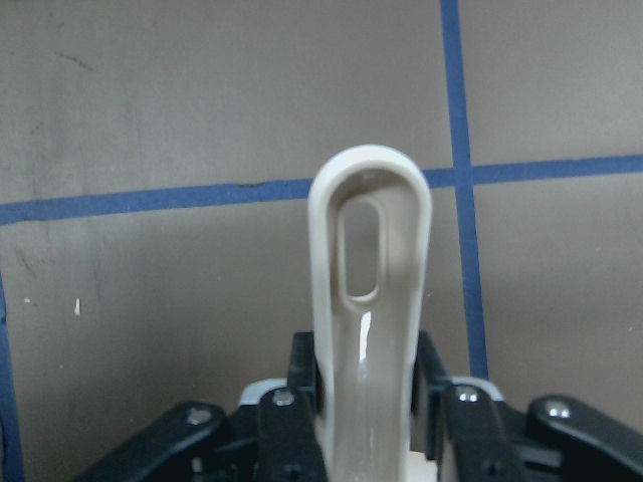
Input: Is the separation between pixel (129, 119) and the camera under 400mm? (Y/N)
Output: Y
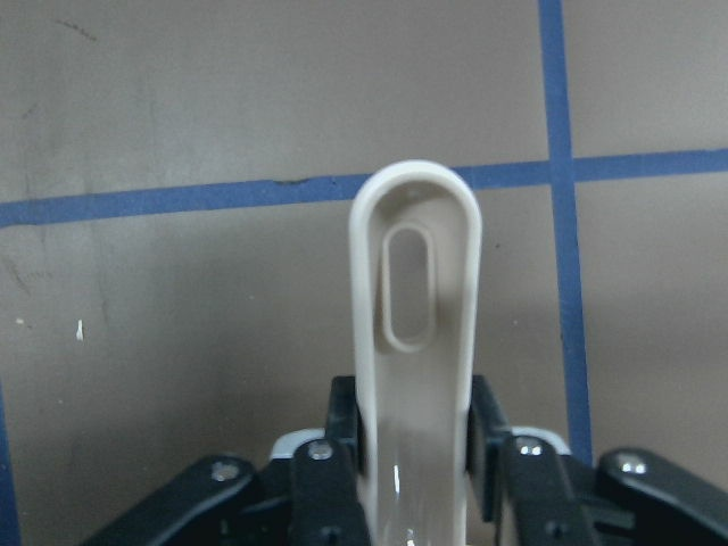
Input: Is the separation between pixel (130, 484) and the camera under 100mm? (Y/N)
Output: N
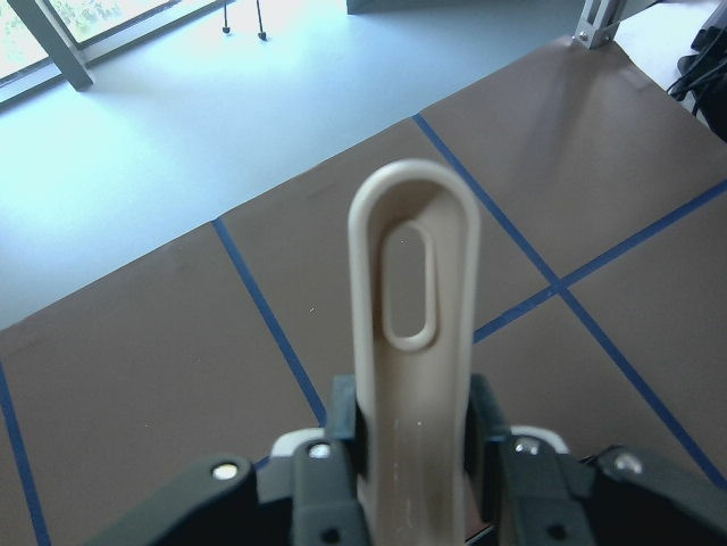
Input: Is the separation between pixel (284, 403) and the camera under 1000mm? (Y/N)
Output: Y
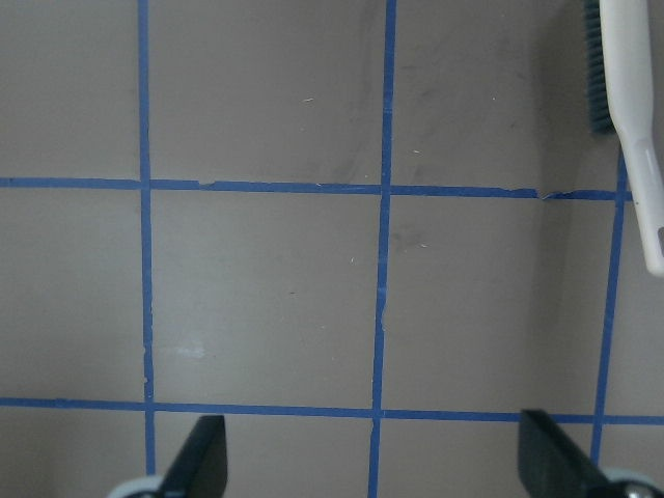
Input: Is the separation between pixel (77, 298) and the camera under 840mm? (Y/N)
Output: Y
